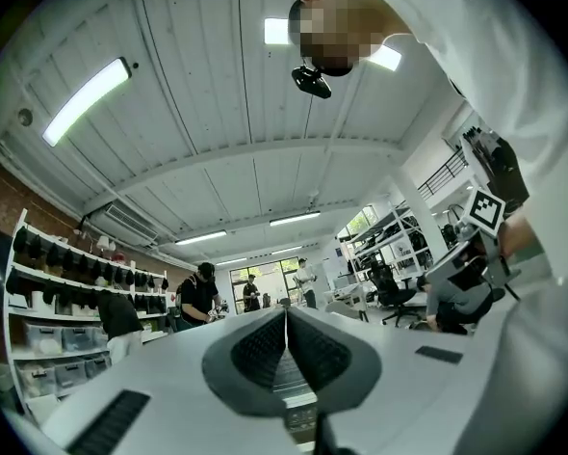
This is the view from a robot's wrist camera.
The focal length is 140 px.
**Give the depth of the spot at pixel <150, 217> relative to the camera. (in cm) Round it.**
It's about 239 centimetres away.

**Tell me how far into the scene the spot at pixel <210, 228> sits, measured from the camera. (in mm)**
Somewhere near 3539 millimetres.

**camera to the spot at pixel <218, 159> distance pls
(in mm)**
1746 millimetres from the camera.

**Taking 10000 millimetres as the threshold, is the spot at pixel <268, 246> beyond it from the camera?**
Nope

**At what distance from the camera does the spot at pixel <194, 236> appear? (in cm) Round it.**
About 304 centimetres.

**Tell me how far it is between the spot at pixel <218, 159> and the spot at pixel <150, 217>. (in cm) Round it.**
Looks like 210 centimetres.

